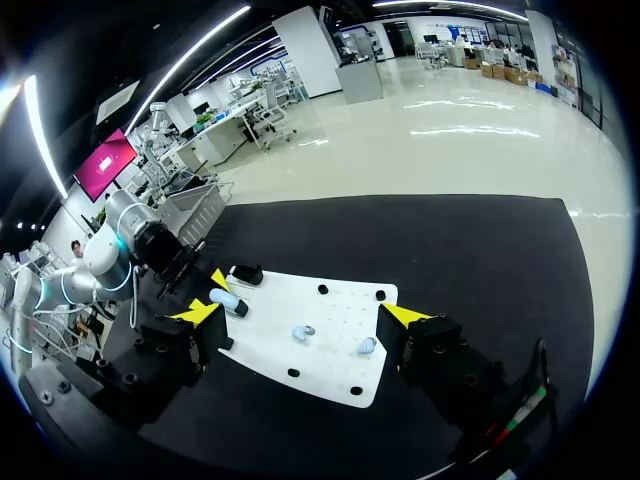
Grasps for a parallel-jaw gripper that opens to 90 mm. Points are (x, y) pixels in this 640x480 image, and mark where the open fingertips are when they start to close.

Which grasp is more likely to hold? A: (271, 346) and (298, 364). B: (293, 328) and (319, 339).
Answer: B

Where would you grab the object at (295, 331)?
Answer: [[287, 327], [325, 343]]

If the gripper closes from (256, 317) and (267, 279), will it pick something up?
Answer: No

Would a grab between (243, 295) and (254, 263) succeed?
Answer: Yes

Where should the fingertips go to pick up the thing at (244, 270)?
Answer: [[233, 279], [271, 282]]

